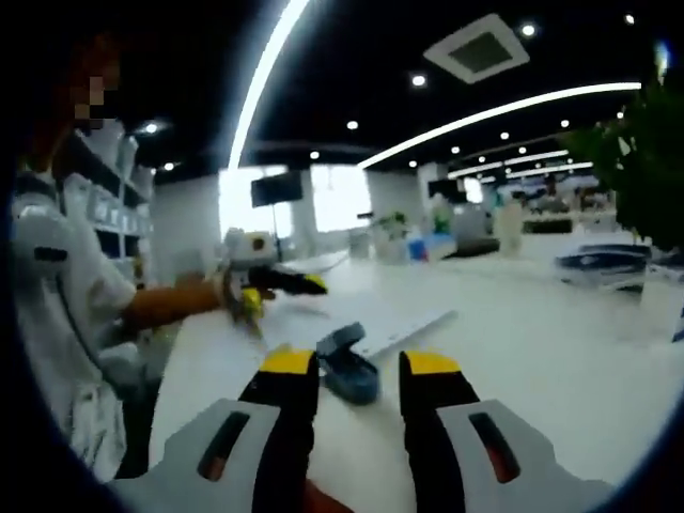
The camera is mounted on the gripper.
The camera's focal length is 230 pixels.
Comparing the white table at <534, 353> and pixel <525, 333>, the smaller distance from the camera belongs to the white table at <534, 353>.
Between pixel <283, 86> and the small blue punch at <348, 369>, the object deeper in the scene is pixel <283, 86>.
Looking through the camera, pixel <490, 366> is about 139 mm away.
